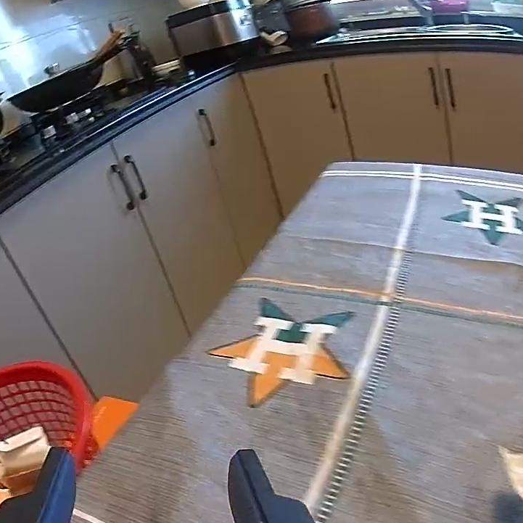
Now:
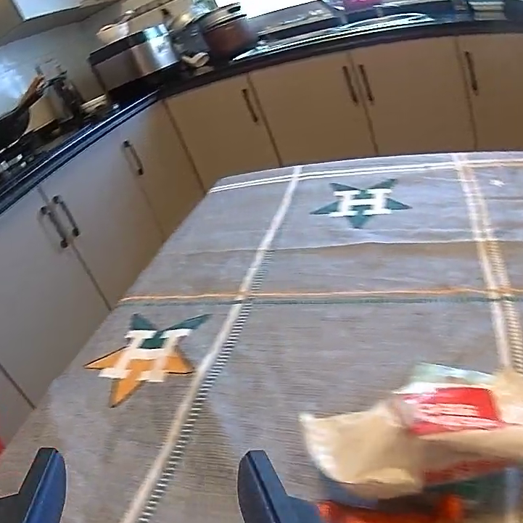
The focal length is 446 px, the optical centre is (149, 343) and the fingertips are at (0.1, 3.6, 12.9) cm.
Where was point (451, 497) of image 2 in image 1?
out of view
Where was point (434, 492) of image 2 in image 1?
out of view
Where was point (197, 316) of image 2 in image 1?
[339, 312]
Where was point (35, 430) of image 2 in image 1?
[153, 424]
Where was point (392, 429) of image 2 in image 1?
out of view
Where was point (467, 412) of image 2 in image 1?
out of view
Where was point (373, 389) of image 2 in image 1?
out of view
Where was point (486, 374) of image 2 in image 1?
out of view
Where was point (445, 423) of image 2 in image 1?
out of view
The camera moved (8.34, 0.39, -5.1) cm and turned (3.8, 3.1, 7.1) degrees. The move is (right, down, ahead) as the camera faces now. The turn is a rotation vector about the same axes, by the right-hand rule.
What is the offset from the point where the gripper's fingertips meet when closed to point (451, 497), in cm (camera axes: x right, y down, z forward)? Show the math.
Match in image 1: out of view, so can't triangulate
Estimated depth ≈ 15.4 cm
Right of the camera ≈ 13.3 cm
Down from the camera ≈ 6.8 cm
From the fingertips = (right, down, depth) - fingertips = (13.3, 6.8, 15.4) - (0.1, 3.6, 12.9) = (13.2, 3.2, 2.5) cm
Between the fingers? no
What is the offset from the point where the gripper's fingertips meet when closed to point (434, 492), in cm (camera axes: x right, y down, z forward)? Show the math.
Match in image 1: out of view, so can't triangulate
Estimated depth ≈ 15.8 cm
Right of the camera ≈ 12.5 cm
Down from the camera ≈ 6.5 cm
From the fingertips = (right, down, depth) - fingertips = (12.5, 6.5, 15.8) - (0.1, 3.6, 12.9) = (12.4, 2.9, 2.9) cm
Between the fingers? no
